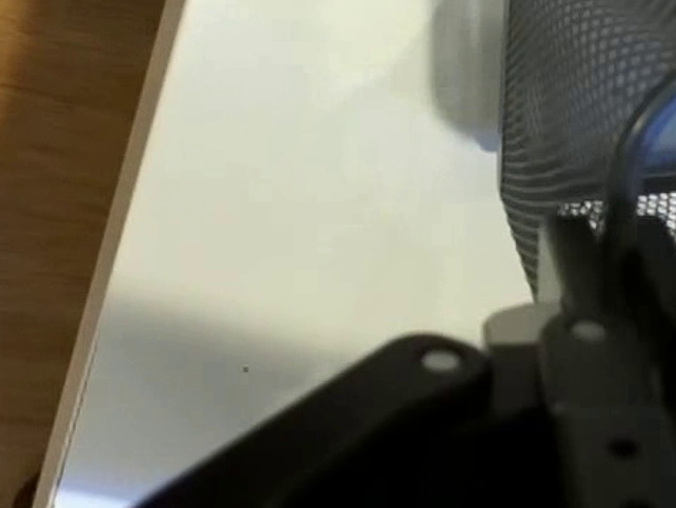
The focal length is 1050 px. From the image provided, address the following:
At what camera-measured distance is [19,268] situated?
112.1 cm

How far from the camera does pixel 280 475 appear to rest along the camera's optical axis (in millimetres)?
103

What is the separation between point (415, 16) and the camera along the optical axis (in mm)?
259

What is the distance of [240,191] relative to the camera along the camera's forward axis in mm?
280

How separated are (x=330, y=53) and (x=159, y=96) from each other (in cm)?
4.4

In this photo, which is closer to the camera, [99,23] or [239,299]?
[239,299]

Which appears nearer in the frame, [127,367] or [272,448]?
[272,448]

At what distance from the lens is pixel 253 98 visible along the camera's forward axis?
265mm

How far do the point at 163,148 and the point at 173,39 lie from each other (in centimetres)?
2.9

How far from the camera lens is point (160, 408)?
0.32 meters

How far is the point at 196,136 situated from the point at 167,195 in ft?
0.06

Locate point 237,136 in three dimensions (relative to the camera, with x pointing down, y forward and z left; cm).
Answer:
(-3.0, 27.0, 2.5)

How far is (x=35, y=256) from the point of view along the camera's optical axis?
3.667 ft

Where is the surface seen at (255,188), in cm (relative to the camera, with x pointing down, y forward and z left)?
(-1.8, 28.0, 2.2)

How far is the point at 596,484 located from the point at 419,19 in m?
0.18

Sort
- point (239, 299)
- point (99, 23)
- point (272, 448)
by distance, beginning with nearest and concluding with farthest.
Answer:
point (272, 448) → point (239, 299) → point (99, 23)

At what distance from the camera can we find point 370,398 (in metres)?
0.12

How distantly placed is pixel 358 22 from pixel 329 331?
0.313ft

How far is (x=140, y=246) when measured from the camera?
0.28 metres

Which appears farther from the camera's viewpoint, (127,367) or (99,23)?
(99,23)

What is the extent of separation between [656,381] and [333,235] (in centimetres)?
17.2

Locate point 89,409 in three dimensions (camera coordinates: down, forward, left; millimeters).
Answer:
(44, 310, 70)

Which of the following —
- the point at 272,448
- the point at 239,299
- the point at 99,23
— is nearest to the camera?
the point at 272,448
